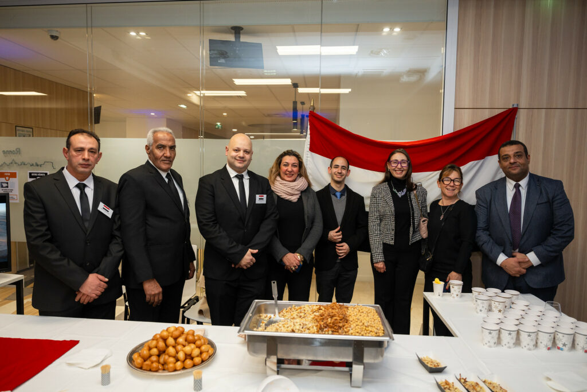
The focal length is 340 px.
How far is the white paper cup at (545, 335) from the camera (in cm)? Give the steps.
Edges: (545, 325), (545, 349)
Actual size ≈ 11.8 cm
Size in the image = 349 - 325 = 24 px
Distance = focal length · actual size / size in the image = 340 · 11.8 / 24 = 167.2 cm
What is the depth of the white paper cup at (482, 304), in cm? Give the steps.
Edges: (482, 294), (482, 315)
Actual size ≈ 12.4 cm
Size in the image = 315 - 294 = 21 px
Distance = focal length · actual size / size in the image = 340 · 12.4 / 21 = 200.8 cm
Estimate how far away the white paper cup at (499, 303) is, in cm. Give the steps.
Edges: (498, 296), (498, 312)
Actual size ≈ 9.3 cm
Size in the image = 312 - 296 = 16 px
Distance = focal length · actual size / size in the image = 340 · 9.3 / 16 = 197.6 cm
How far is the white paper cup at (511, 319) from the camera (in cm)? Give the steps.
Edges: (500, 319), (519, 321)
Actual size ≈ 9.3 cm
Size in the image = √((519 - 500)² + (321 - 319)²) = 19 px
Distance = focal length · actual size / size in the image = 340 · 9.3 / 19 = 166.4 cm
